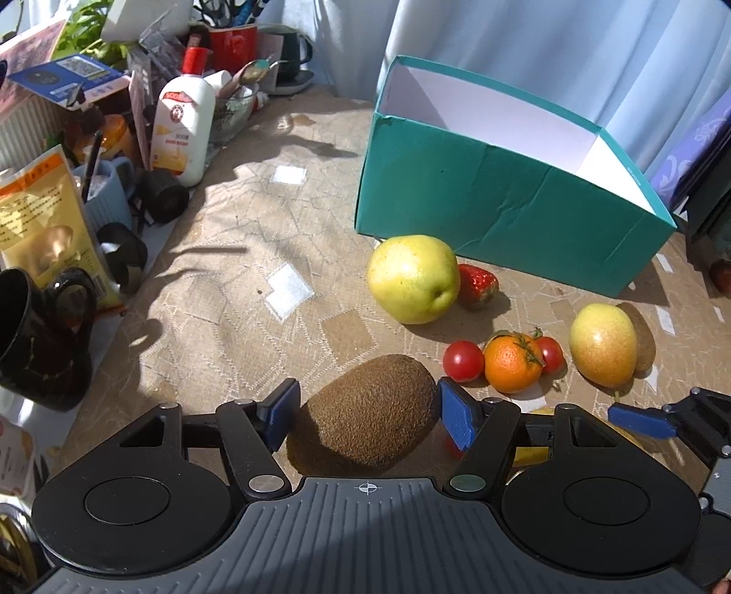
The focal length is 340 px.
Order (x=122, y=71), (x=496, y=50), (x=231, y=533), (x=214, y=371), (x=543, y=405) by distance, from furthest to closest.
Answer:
1. (x=496, y=50)
2. (x=122, y=71)
3. (x=543, y=405)
4. (x=214, y=371)
5. (x=231, y=533)

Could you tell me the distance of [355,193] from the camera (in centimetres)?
31.8

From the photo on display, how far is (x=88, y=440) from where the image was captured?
15.4cm

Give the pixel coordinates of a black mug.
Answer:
[41,334]

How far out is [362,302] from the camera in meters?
0.246

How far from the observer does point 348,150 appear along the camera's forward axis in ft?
1.195

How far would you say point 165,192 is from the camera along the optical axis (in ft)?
0.852

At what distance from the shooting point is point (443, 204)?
0.246 metres

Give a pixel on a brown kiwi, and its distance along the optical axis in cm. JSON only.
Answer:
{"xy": [366, 414], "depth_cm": 11.7}

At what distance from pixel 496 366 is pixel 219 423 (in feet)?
0.560

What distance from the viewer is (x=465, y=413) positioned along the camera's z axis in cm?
10.5

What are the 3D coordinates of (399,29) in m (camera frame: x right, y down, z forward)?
(0.048, -0.408, 0.390)

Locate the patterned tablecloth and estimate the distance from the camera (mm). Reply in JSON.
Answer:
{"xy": [219, 293], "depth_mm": 231}

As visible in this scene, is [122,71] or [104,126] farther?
[122,71]

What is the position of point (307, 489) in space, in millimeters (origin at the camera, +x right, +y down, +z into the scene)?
(-12, 37, 59)

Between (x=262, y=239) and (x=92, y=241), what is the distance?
140mm

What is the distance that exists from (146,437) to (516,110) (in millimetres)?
459

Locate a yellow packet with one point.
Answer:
(46, 220)

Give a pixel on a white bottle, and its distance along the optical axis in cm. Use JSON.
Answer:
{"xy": [185, 124], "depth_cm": 27.3}

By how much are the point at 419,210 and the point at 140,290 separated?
0.774 feet

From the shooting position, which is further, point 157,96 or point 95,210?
point 157,96

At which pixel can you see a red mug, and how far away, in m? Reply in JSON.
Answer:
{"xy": [233, 46], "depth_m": 0.330}

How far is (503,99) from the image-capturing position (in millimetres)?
339
